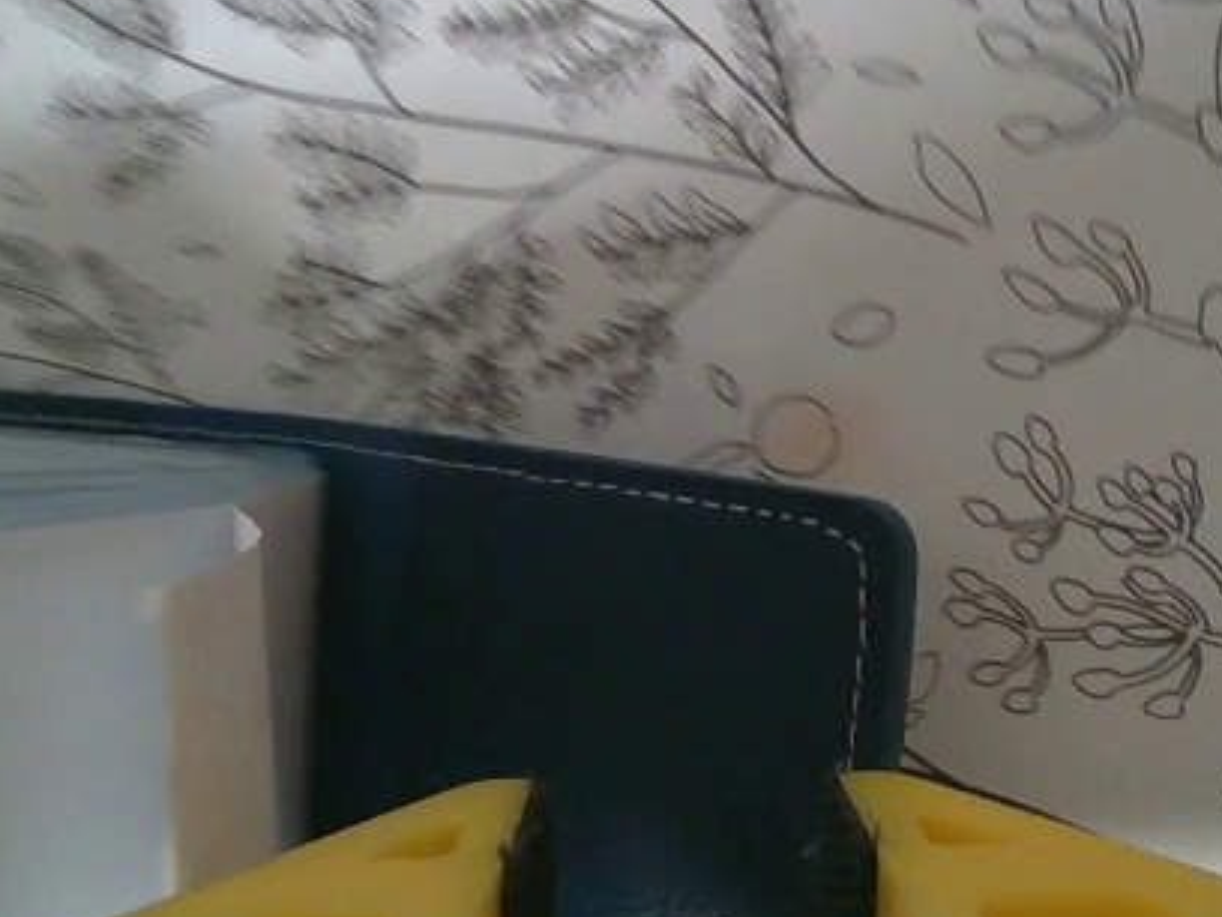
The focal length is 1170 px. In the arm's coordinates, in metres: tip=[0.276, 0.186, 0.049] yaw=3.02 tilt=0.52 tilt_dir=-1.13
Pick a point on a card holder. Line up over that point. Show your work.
Card holder: at (606, 624)
Going straight down, the gripper lands at: (771, 719)
Offset right in the picture ≈ -0.018 m
Offset up in the picture ≈ 0.009 m
Picture right, in the arm's axes = (cos(yaw), sin(yaw)) = (cos(3.02), sin(3.02)) = (-0.993, 0.121)
Picture up, in the arm's axes = (-sin(yaw), cos(yaw)) = (-0.121, -0.993)
Move = offset right × picture right + offset up × picture up = -0.018 × (-0.993, 0.121) + 0.009 × (-0.121, -0.993) = (0.017, -0.011) m
Goal = tip + move = (0.276, 0.186) + (0.017, -0.011) = (0.293, 0.175) m
Distance to move = √(0.017² + (-0.011)²) = 0.02025 m
Lined up before the move (within 0.02 m)? 0.02025 ≥ 0.02, so no
